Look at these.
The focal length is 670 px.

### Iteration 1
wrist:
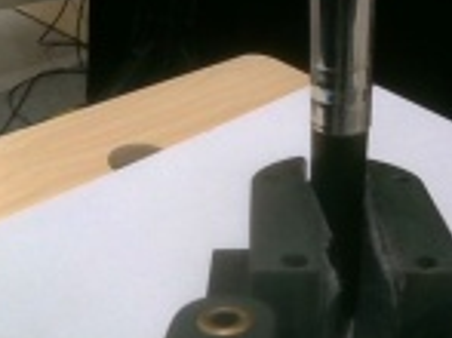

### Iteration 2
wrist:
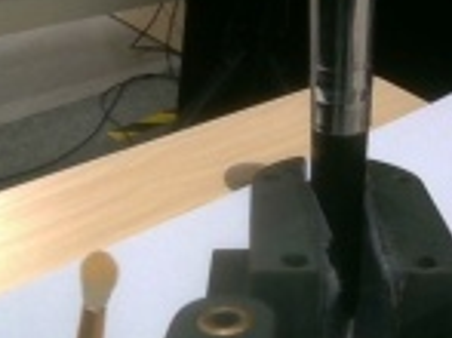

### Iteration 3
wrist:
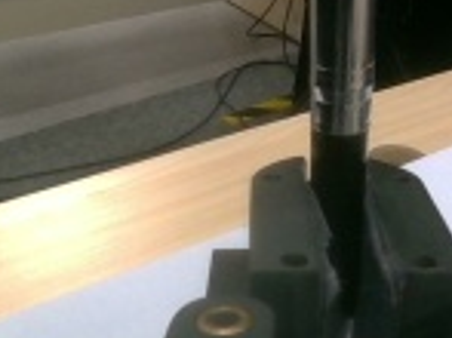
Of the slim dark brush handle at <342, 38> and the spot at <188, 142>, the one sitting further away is the spot at <188, 142>.
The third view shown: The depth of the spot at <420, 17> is one hundred forty-nine centimetres.
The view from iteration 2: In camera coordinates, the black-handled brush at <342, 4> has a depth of eight centimetres.
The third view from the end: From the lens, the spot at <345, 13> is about eight centimetres away.
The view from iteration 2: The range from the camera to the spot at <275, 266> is eight centimetres.
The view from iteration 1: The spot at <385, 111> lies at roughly fifty-nine centimetres from the camera.
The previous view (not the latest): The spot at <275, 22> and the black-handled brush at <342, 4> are one hundred fifty-two centimetres apart.
